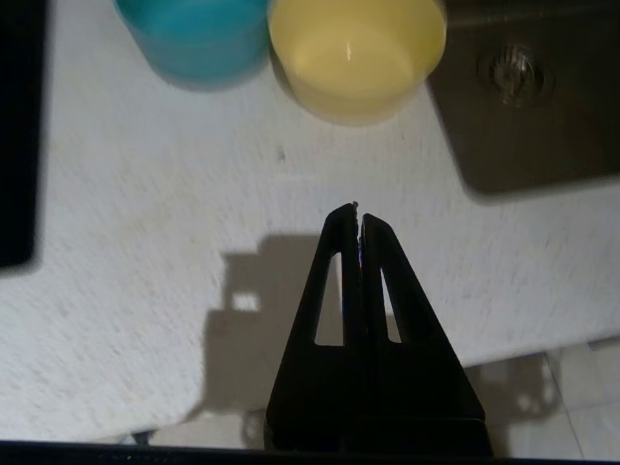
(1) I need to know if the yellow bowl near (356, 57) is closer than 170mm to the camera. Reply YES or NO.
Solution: NO.
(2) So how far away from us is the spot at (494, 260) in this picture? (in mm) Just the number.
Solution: 276
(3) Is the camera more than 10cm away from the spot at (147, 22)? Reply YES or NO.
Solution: YES.
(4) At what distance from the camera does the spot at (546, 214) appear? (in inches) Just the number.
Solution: 11.4
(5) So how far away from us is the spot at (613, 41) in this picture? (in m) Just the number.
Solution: 0.358
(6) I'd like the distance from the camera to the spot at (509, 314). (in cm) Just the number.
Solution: 26.4
